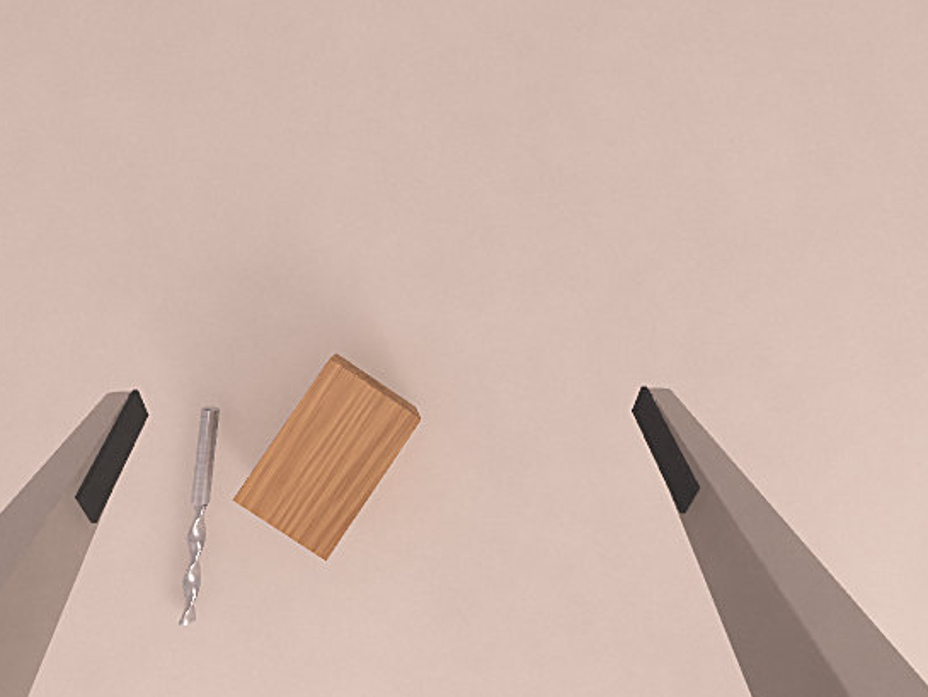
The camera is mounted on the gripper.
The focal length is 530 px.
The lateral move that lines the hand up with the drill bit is 9.2 cm left.
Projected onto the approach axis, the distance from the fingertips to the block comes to 6.4 cm.
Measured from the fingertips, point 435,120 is 18.9 cm away.
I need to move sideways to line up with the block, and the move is 2.9 cm left.
